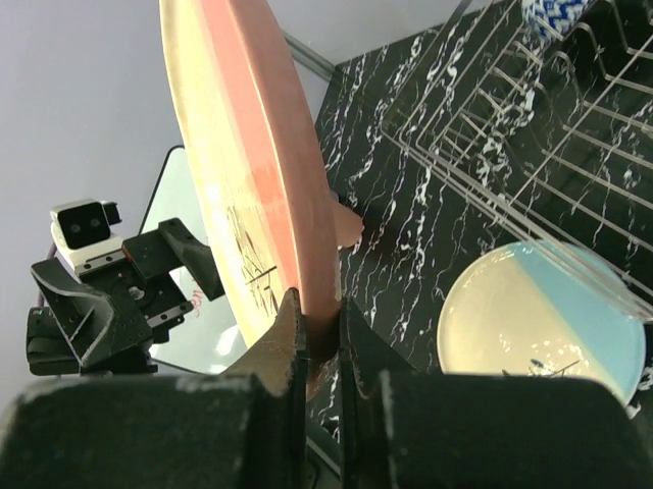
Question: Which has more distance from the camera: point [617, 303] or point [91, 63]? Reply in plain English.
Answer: Point [91, 63] is the farther one.

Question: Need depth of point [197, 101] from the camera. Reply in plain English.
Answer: About 225 mm.

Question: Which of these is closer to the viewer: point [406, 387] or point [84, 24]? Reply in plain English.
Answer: The closer one is point [406, 387].

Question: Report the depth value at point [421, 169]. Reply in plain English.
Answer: The depth is 619 mm.

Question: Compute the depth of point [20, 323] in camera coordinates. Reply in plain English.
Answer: Approximately 704 mm.

